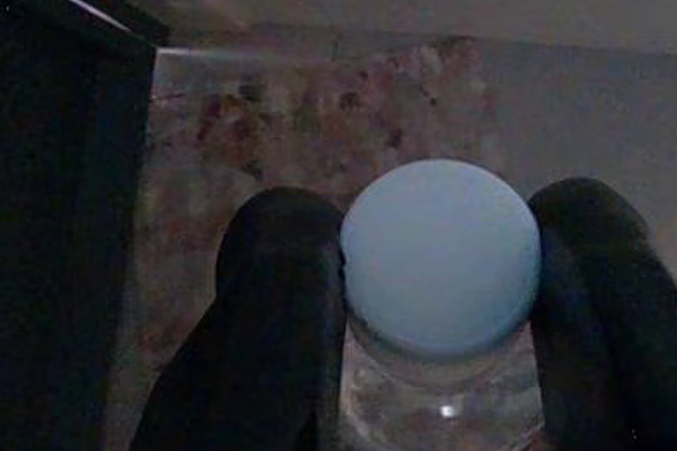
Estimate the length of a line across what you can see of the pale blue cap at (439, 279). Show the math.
Actual size ≈ 2.6 cm
Endpoints: (439, 160), (439, 355)
Apparent size = 355 - 160 = 195 px
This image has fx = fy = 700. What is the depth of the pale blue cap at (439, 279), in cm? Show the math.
Distance = focal length · actual size / apparent size = 700 · 2.6 / 195 = 9.3 cm
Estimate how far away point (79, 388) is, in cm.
65.5
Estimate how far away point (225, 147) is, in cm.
68.0
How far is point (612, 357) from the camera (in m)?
0.065
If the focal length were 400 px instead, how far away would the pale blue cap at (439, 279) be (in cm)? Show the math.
Distance = focal length · actual size / apparent size = 400 · 2.6 / 195 = 5.3 cm
